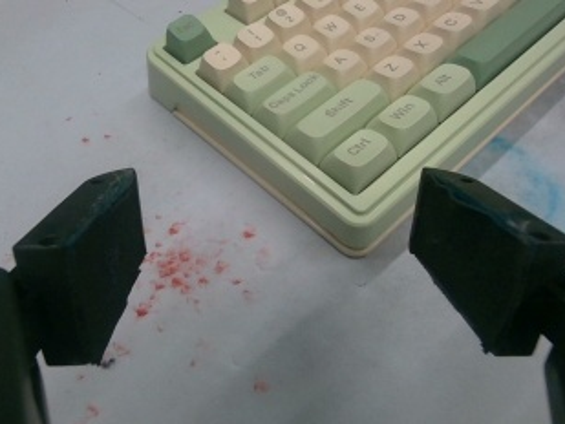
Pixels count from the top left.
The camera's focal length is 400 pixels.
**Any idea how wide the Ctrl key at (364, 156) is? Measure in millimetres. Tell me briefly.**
I'd say 22 millimeters.

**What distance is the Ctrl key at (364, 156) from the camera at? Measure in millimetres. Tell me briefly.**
Maybe 136 millimeters.

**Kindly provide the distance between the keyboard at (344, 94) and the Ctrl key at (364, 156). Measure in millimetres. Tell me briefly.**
Straight line: 32 millimeters.

